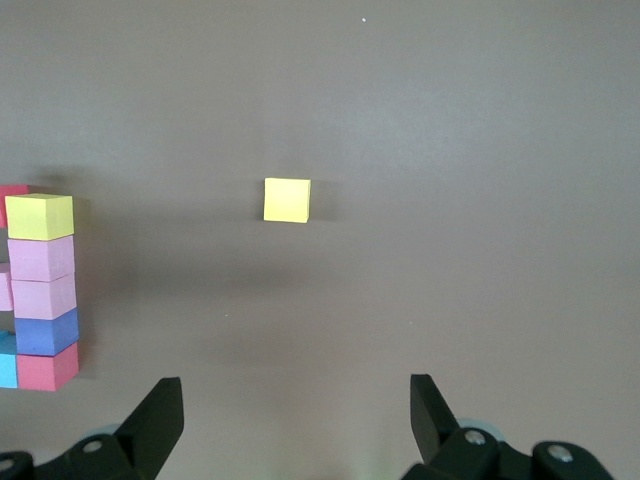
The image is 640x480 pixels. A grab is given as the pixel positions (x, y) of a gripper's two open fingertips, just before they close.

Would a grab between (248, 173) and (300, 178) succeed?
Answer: No

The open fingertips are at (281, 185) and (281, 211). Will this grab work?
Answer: No

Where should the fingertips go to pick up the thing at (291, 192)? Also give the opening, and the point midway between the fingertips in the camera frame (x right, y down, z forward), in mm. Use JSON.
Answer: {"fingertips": [[261, 196], [316, 200]], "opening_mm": 82, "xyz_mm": [-49, -64, 576]}

